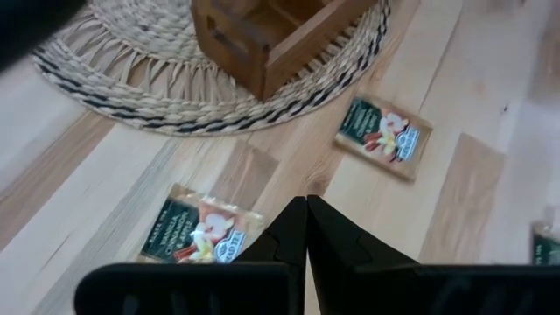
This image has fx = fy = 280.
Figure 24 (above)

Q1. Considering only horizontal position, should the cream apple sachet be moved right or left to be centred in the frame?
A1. left

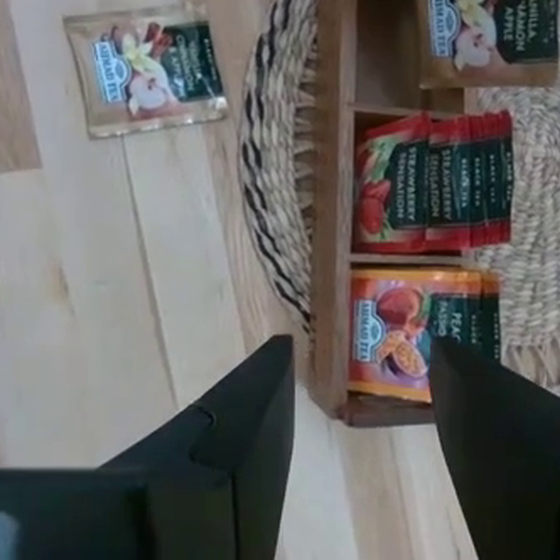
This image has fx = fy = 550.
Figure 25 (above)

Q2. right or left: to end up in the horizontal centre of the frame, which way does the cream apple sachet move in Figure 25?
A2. right

